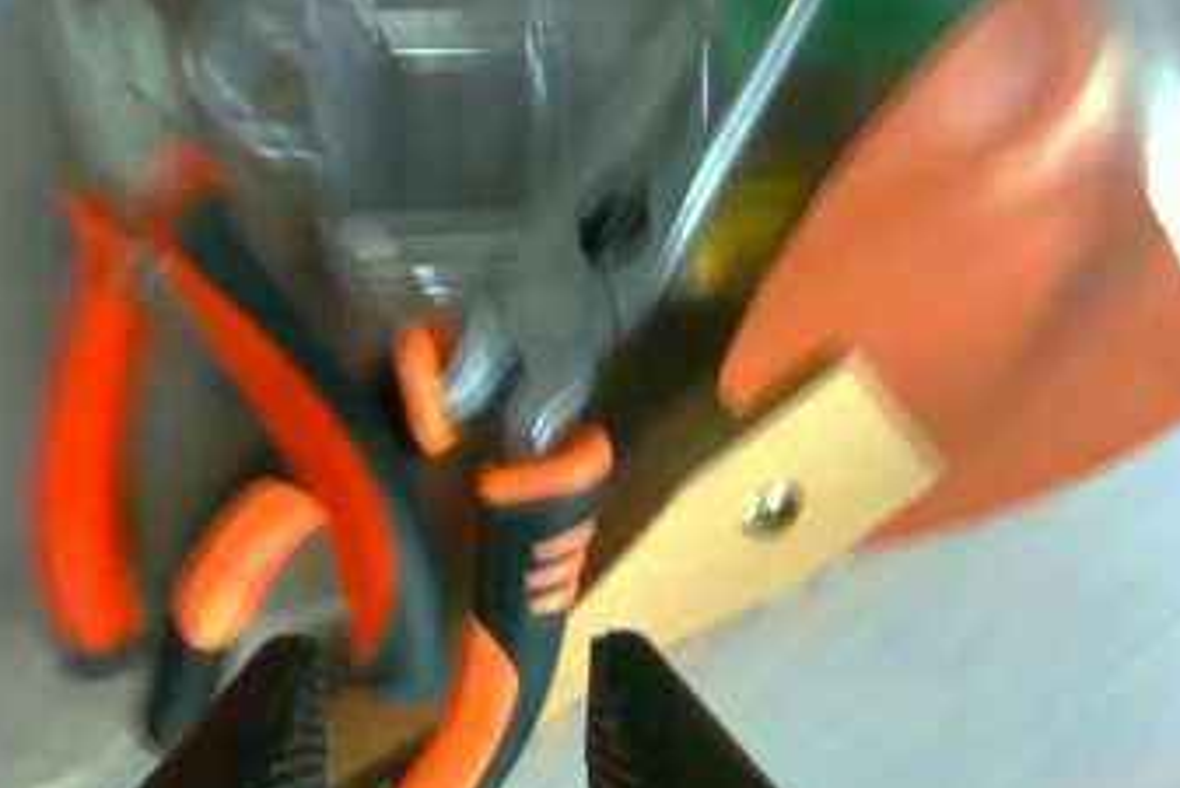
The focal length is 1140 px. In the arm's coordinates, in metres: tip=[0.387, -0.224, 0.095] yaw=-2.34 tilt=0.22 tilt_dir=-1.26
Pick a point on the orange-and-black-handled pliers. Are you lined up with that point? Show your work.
Orange-and-black-handled pliers: pixel (176, 236)
Where the gripper would land: (408, 404)
Error right in the picture ≈ -0.032 m
Error up in the picture ≈ 0.022 m
Picture right, in the arm's axes = (cos(yaw), sin(yaw)) = (cos(-2.34), sin(-2.34)) = (-0.696, -0.718)
Picture up, in the arm's axes = (-sin(yaw), cos(yaw)) = (0.718, -0.696)
Move = error right × picture right + error up × picture up = -0.032 × (-0.696, -0.718) + 0.022 × (0.718, -0.696) = (0.038, 0.008) m
New position = tip + move = (0.387, -0.224) + (0.038, 0.008) = (0.425, -0.216) m
Length of the move = √(0.038² + 0.008²) = 0.039 m
Lined up (within 0.02 m)? 0.039 ≥ 0.02, so no
